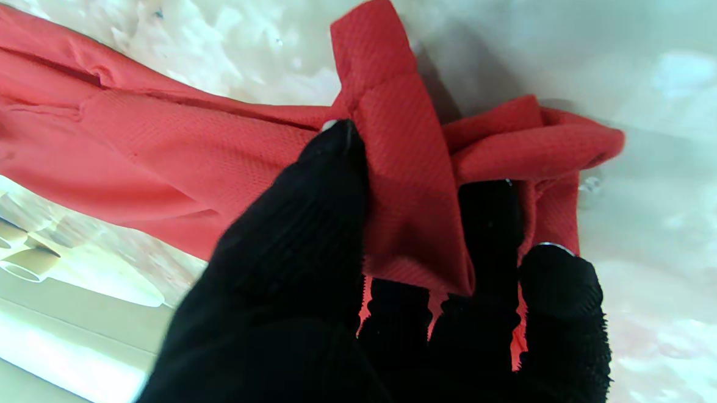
point x=94, y=58 depth estimate:
17 centimetres
point-to-point distance point x=551, y=291–point x=291, y=11:
12 centimetres
camera-to-point x=686, y=37 distance:
7 centimetres
point x=22, y=371–point x=8, y=41 distance:
58 centimetres
estimated depth of point x=596, y=199:
11 centimetres
point x=291, y=11 depth from viewpoint:
11 centimetres
